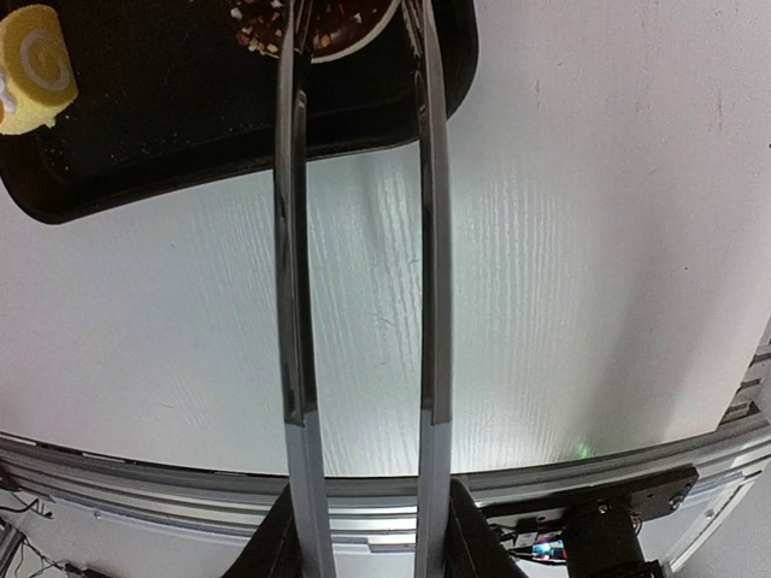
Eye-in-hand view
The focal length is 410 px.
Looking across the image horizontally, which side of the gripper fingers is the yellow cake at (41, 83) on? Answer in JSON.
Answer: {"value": "left"}
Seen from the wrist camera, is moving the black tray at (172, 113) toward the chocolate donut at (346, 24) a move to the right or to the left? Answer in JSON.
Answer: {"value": "right"}
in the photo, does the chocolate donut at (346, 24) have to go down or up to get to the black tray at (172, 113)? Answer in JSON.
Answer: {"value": "down"}
